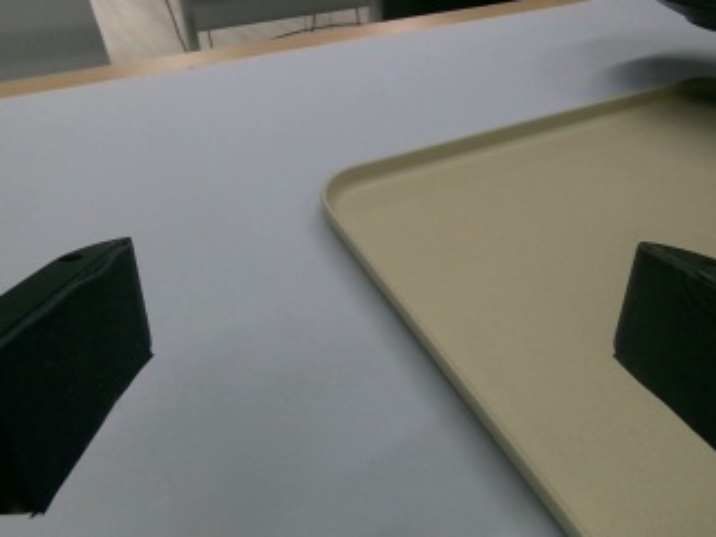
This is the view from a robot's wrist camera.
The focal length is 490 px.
Prompt: Which is more close to camera, the surface at [699, 50] or the surface at [354, 296]?
Response: The surface at [354, 296]

Prompt: How far back from the lens is the surface at [399, 426]? A rough figure will do.
Response: 19 centimeters

Prompt: Is it the surface at [392, 368] or the surface at [45, 224] that's farther from the camera?
Response: The surface at [45, 224]

Prompt: Tell me how far it is between the surface at [45, 224] and the surface at [354, 296]. A rough figure will do.
Response: 19 centimeters

Prompt: Relative to the camera, is the surface at [153, 97] nearer than the surface at [249, 220]? Answer yes or no.
Response: No

Prompt: So how far is the surface at [699, 50] from the surface at [249, 220]? A rough figure will do.
Response: 49 centimeters

Prompt: Please determine how far apart the surface at [153, 97] and the surface at [399, 426] are. A rough figure will do.
Response: 35 centimeters

